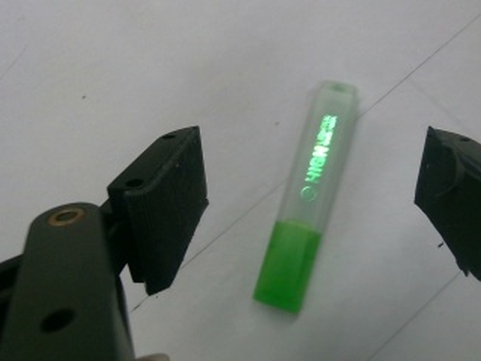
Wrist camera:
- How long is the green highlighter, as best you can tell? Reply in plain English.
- Along its longest axis, the green highlighter measures 4.6 inches.
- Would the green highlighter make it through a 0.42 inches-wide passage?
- Nope
